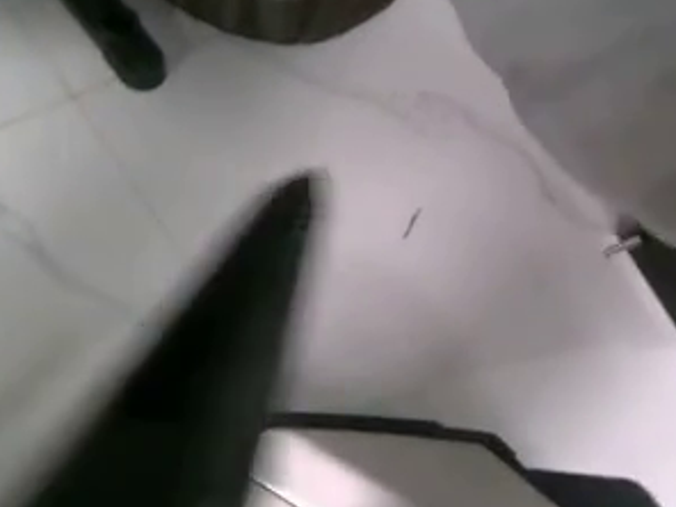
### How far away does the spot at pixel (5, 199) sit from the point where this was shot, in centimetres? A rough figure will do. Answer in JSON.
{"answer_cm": 65}

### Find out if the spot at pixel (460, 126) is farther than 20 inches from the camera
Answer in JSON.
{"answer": true}

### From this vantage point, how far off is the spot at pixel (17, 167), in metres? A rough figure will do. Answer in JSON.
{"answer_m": 0.66}

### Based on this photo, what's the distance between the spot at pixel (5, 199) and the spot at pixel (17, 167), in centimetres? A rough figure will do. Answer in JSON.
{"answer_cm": 3}

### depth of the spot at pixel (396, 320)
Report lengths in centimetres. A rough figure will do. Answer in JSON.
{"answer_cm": 72}

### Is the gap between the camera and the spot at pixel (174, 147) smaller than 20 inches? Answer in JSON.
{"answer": false}

